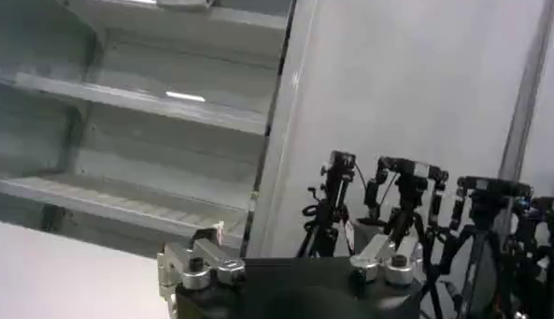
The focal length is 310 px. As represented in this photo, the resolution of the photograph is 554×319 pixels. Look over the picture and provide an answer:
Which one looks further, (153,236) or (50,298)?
(153,236)

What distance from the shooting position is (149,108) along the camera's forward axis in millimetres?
981

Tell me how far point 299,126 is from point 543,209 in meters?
1.004

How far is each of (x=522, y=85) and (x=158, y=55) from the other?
5.534ft

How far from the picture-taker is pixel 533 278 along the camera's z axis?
1.043 m

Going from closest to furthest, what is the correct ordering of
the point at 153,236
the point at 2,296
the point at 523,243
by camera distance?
the point at 2,296 → the point at 523,243 → the point at 153,236

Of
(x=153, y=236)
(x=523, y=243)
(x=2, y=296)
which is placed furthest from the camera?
(x=153, y=236)

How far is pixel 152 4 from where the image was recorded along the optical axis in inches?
40.07

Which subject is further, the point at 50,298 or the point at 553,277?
the point at 553,277

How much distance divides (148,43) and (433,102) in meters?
1.355

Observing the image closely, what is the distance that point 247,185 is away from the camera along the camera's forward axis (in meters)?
1.329

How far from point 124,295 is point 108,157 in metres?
1.155

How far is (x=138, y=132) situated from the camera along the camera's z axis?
1383mm

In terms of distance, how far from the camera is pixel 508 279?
36.59 inches

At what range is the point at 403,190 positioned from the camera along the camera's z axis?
43.02 inches

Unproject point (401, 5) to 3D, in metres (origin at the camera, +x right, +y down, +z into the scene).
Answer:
(0.596, -0.737, 1.480)

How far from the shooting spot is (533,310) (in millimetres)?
1010

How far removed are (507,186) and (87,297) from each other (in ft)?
3.806

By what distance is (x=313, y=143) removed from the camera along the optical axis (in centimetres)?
148.8

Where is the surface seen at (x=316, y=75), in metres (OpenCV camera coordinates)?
(0.190, -0.404, 1.498)

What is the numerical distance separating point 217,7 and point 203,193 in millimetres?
734

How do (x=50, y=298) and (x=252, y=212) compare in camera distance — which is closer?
(x=50, y=298)

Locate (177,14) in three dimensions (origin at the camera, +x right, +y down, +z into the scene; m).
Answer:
(-0.332, -0.480, 1.035)
